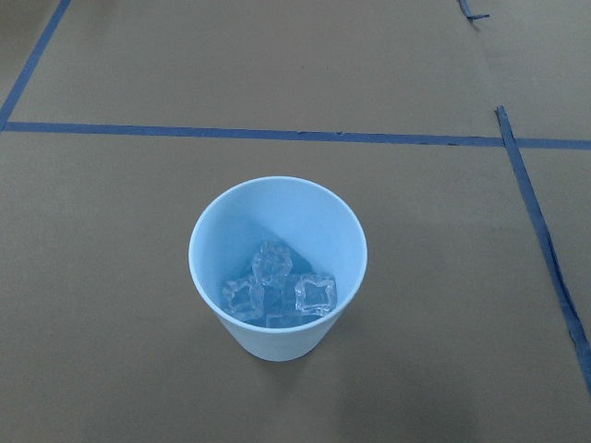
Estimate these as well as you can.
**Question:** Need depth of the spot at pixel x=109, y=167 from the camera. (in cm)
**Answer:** 31.4 cm

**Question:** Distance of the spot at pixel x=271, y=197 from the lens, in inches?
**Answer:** 8.4 in

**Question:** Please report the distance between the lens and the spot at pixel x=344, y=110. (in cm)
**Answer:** 35.3 cm

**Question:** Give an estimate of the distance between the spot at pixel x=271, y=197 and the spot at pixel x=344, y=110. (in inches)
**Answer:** 6.7 in

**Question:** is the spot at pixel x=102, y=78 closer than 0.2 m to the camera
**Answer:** no

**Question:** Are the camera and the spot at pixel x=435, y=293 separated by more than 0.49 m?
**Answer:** no

